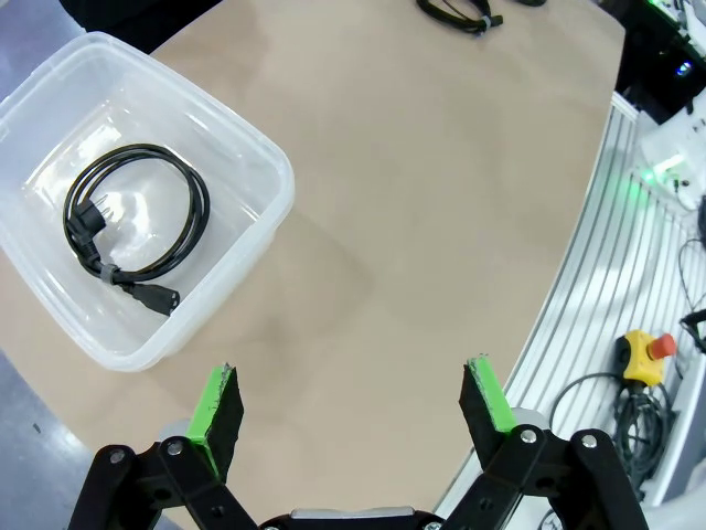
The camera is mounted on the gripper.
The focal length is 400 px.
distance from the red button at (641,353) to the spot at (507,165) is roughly 38.0 centimeters
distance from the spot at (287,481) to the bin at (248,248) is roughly 21.6 centimeters
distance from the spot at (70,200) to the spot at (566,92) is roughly 69.5 centimeters
